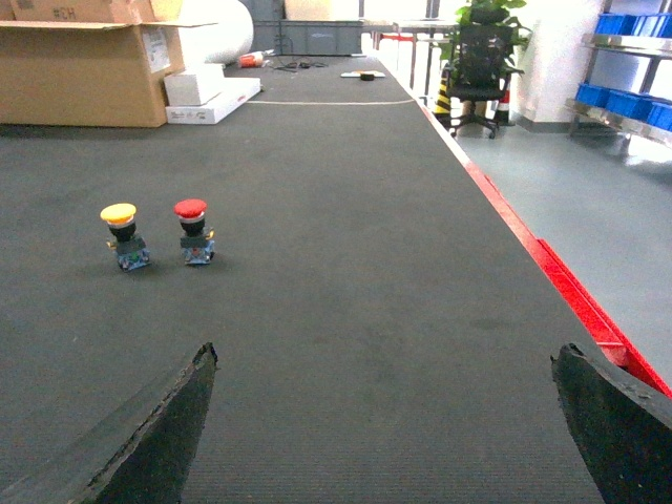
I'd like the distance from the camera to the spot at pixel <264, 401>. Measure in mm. 358mm from the camera.
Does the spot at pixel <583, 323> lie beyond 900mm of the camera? no
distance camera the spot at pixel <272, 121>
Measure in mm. Roughly 1217mm from the viewpoint.
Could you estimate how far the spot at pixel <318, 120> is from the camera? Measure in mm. Approximately 1233mm.
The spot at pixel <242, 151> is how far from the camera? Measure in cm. It's 97.4cm away.
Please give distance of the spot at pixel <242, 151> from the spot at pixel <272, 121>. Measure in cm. Best guess: 28.8cm.
